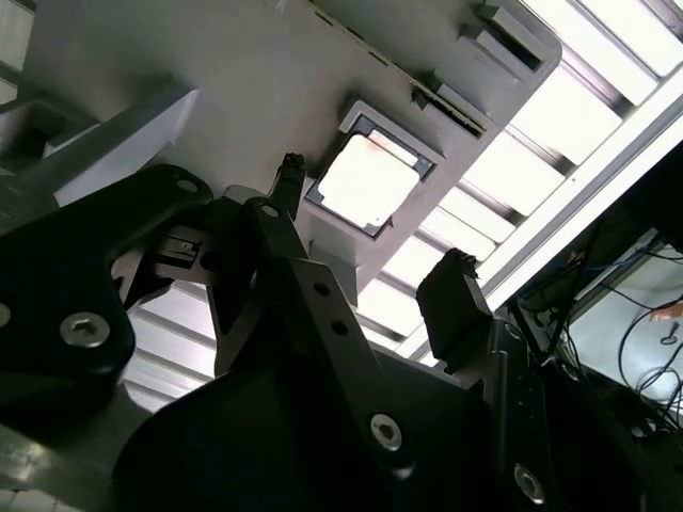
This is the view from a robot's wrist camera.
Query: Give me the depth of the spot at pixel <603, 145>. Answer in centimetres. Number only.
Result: 23.6
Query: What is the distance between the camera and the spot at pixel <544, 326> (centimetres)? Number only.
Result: 123.9
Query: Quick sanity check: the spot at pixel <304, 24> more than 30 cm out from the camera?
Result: no
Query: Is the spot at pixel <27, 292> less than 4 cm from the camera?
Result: no
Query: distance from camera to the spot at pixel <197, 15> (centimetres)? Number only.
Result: 19.5
